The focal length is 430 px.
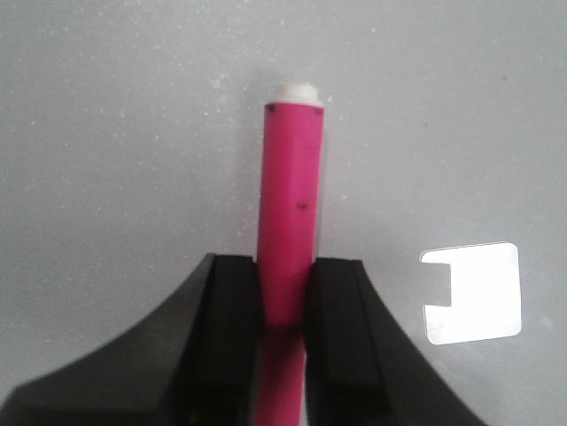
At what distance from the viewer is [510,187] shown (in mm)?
127

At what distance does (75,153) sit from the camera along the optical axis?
124mm

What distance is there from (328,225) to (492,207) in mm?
48

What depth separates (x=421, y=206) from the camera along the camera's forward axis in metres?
0.128

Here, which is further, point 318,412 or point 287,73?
point 287,73

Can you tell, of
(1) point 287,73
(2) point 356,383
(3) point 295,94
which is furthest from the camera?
(1) point 287,73

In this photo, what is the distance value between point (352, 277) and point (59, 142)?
8.9 centimetres

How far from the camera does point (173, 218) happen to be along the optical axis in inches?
5.03

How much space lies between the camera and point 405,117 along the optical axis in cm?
12.3

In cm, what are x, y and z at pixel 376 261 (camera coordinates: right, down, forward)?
(2.8, 2.0, 13.1)

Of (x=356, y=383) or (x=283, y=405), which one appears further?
(x=283, y=405)

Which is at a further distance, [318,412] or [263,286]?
[263,286]

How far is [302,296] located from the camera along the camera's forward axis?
0.368ft

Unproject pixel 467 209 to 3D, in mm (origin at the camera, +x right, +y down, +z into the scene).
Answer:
(54, 5, 129)

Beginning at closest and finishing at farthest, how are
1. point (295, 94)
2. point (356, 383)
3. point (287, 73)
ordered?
point (356, 383) → point (295, 94) → point (287, 73)

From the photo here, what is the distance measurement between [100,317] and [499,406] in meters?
0.124

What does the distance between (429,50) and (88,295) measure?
4.74 inches

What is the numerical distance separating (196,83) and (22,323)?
0.285 feet

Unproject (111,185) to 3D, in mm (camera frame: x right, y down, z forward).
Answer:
(-50, -2, 126)

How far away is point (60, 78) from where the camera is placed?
121 millimetres

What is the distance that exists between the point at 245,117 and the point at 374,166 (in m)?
0.040

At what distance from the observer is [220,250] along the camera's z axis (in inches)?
5.13

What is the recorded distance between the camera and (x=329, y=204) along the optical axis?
0.129 m
